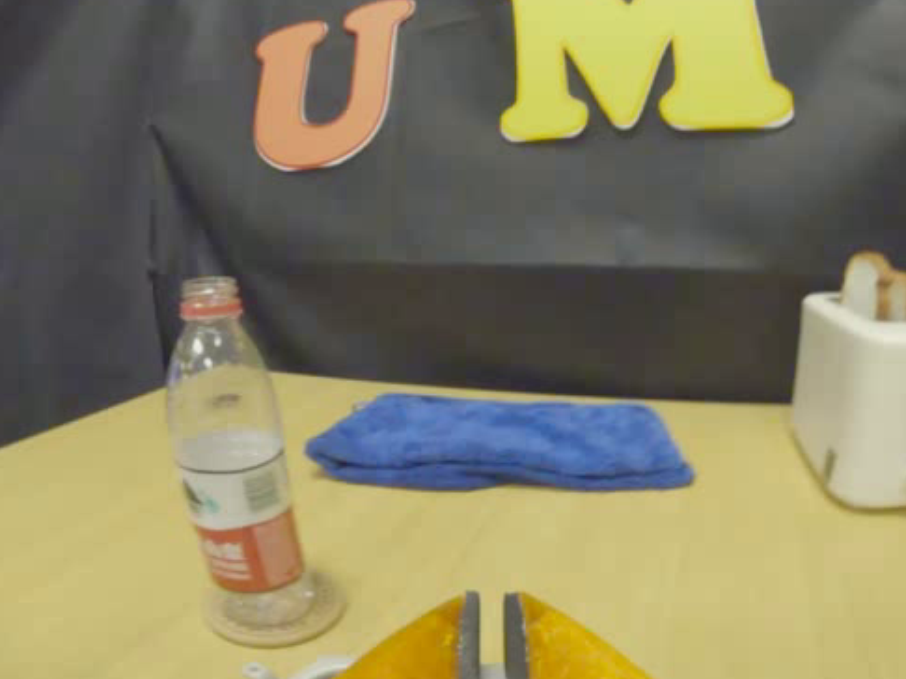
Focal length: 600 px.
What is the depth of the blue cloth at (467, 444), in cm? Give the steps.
True size ≈ 34.9 cm
Edges: (314, 437), (679, 454)
Apparent size = √((679 - 314)² + (454 - 437)²) = 365 px
Distance = focal length · true size / apparent size = 600 · 34.9 / 365 = 57.4 cm
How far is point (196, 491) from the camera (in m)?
0.28
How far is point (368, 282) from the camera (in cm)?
84.7
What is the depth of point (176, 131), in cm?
96.5
